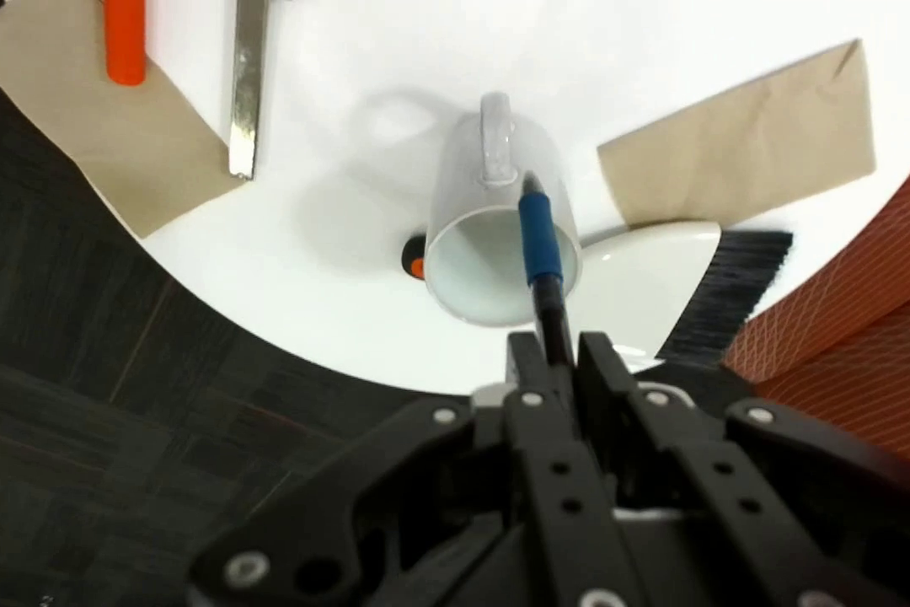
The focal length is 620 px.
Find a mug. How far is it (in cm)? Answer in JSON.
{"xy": [500, 146], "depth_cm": 31.8}
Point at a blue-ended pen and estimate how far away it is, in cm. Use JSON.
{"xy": [542, 255], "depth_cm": 19.2}
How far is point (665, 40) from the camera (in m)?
0.379
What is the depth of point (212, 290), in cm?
53.1
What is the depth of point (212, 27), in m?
0.382
